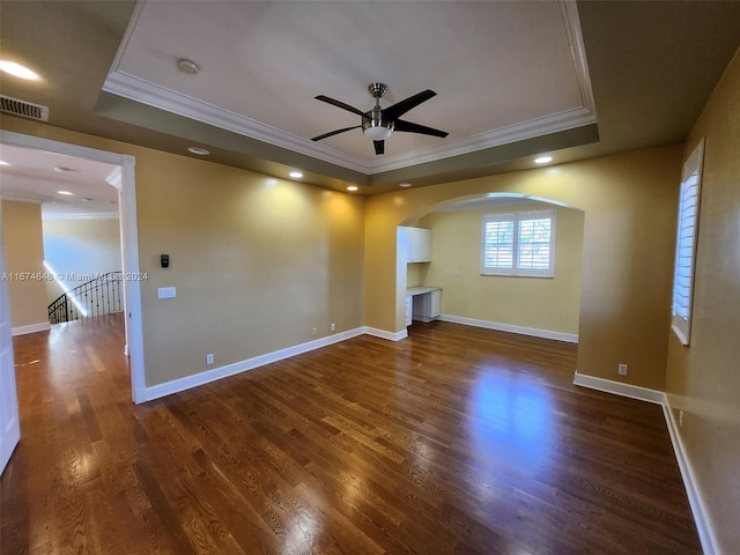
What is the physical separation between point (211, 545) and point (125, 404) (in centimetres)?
226

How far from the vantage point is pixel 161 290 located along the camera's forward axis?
3.31 meters

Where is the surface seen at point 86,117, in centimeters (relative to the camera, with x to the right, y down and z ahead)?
(-230, -130, 245)

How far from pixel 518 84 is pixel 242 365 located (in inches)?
171

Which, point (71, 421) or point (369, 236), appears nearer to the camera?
point (71, 421)

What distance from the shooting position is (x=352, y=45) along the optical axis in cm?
203

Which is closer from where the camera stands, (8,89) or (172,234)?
(8,89)

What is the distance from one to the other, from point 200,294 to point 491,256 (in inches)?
207

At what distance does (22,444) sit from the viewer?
2.47 metres

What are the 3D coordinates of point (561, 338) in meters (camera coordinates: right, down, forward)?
(3.45, 1.09, 5.46)

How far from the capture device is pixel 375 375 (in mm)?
3969

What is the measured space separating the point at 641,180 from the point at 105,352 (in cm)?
748

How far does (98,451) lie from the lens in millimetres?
2412

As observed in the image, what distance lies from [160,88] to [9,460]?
312 centimetres

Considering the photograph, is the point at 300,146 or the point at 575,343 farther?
the point at 575,343

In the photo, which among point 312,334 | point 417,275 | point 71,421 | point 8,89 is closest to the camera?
point 8,89

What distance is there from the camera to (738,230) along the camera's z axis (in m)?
1.47

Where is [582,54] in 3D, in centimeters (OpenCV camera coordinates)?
(143, -150, 204)

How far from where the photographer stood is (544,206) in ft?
18.2

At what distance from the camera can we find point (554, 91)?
2598 millimetres

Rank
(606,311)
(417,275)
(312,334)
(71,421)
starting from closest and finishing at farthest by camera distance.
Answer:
(71,421) < (606,311) < (312,334) < (417,275)

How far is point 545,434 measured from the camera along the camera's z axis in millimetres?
2666

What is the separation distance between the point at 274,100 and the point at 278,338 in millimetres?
3091
